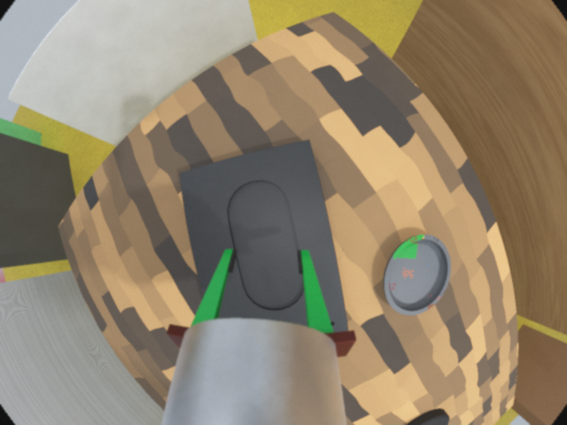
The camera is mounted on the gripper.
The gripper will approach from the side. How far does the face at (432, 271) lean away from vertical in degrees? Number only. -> 90
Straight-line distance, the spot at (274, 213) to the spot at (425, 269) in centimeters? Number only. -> 15.5
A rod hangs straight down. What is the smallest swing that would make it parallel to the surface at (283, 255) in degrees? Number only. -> 90
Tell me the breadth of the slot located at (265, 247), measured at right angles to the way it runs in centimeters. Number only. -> 5.2
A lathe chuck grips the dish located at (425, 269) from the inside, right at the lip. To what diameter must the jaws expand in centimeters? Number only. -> 6.8
